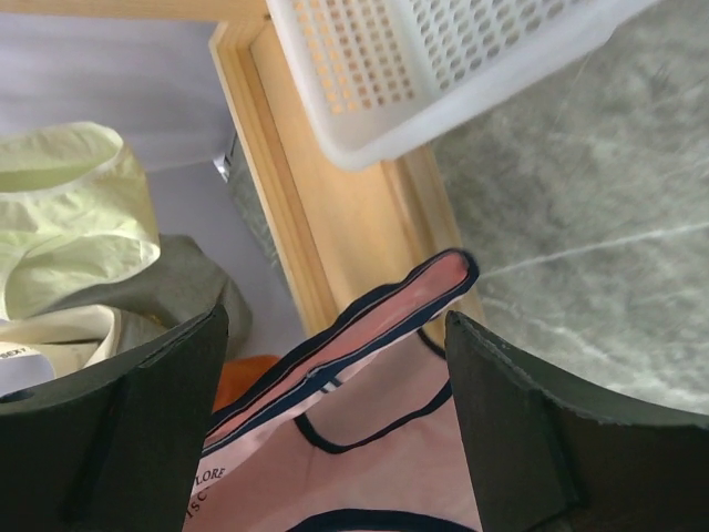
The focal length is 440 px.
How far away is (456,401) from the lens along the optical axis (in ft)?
0.442

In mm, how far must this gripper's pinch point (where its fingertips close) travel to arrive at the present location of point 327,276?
403

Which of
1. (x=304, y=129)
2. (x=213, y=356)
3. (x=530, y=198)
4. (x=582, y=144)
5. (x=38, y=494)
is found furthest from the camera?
(x=304, y=129)

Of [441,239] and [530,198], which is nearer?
[530,198]

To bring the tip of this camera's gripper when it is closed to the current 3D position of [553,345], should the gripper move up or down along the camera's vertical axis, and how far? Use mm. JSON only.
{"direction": "down", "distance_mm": 43}

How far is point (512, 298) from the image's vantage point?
1.182 feet

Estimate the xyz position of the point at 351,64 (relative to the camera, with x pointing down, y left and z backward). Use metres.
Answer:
(-0.159, 0.001, -0.336)

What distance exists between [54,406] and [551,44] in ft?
0.707

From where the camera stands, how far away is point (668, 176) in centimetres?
25.5

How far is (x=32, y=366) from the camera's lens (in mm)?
452

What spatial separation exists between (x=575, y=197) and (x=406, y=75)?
0.164 meters

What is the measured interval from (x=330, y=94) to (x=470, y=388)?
0.879 feet

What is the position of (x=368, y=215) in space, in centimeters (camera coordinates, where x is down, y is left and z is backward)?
(-5.7, -1.6, -46.2)

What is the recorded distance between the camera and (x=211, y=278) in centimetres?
57.0

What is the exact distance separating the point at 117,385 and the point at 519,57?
8.14 inches

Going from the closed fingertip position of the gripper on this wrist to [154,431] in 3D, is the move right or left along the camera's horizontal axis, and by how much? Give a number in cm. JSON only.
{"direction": "left", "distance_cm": 3.9}

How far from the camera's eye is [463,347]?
12.7cm

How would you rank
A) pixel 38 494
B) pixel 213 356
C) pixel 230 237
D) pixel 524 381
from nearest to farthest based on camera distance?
pixel 38 494, pixel 524 381, pixel 213 356, pixel 230 237

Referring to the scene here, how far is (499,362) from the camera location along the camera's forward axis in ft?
0.320

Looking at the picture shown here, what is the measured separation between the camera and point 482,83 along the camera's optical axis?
21.5 cm

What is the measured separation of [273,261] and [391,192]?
1.143 ft

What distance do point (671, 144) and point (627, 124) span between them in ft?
0.089

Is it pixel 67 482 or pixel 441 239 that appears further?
pixel 441 239

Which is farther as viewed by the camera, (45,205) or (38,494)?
(45,205)

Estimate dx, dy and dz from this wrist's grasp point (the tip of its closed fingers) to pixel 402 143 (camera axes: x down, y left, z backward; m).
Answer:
(-0.095, -0.037, -0.117)

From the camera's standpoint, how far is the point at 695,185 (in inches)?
9.69

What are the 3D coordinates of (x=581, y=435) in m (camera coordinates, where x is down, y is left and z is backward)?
(0.024, -0.033, -0.061)
